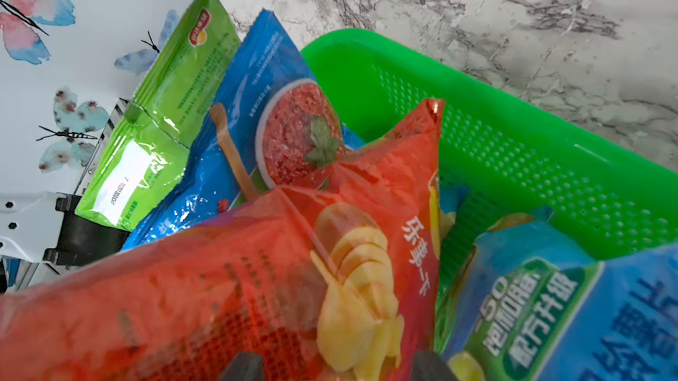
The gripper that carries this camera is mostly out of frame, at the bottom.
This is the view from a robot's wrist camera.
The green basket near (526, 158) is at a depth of 22.1 centimeters.
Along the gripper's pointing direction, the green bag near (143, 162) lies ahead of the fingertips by 14.3 centimeters.
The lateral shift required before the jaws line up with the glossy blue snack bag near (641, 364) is 8.0 centimeters right.
